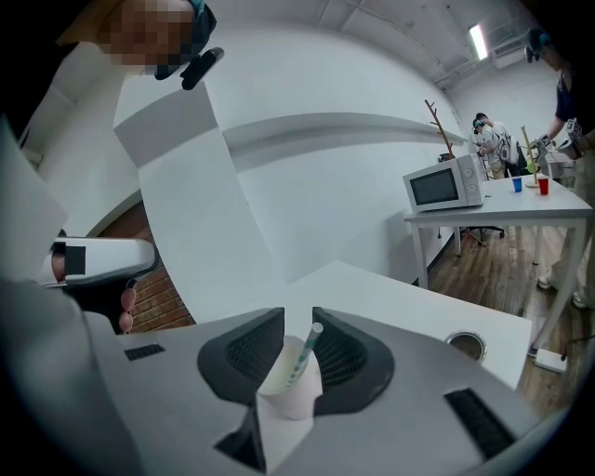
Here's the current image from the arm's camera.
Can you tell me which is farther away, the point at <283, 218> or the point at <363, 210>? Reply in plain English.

My answer is the point at <363, 210>.

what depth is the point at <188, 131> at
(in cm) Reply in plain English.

It's 38.3 cm away.

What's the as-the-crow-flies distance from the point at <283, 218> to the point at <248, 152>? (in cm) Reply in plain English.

roughly 38.9 cm

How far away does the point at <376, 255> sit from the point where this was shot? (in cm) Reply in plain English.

The point at <376, 255> sits about 86.8 cm away.

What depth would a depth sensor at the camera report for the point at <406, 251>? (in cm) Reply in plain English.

Close to 96.8 cm.

